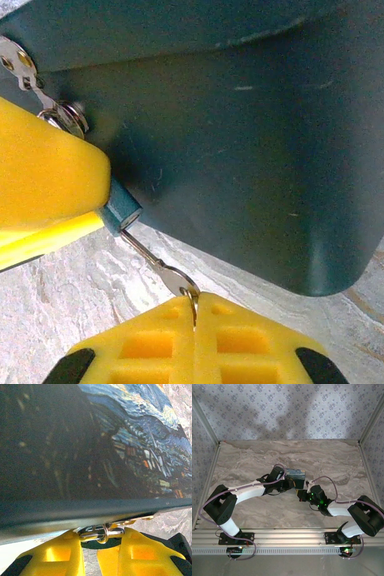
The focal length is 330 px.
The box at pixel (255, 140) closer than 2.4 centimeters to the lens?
no
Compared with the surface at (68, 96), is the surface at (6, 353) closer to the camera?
no
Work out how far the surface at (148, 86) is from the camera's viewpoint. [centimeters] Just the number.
6.2
